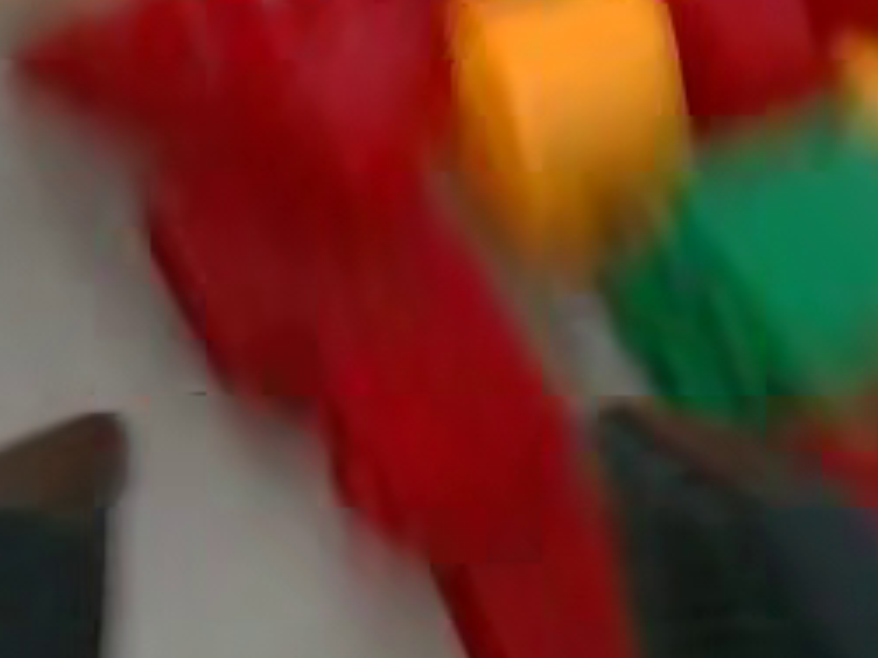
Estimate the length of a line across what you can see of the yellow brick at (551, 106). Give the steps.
Physical span ≈ 3.1 cm
Endpoints: (459, 126), (681, 79)
Apparent span = √((681 - 459)² + (126 - 79)²) = 227 px
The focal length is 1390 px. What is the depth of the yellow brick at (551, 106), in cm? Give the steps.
Depth = focal length · physical span / apparent span = 1390 · 3.1 / 227 = 19.0 cm
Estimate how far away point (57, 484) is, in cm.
8.4
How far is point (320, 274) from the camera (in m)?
0.182
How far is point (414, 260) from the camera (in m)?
0.183
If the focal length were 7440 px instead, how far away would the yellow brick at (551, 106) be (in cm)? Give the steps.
Depth = focal length · physical span / apparent span = 7440 · 3.1 / 227 = 101.6 cm
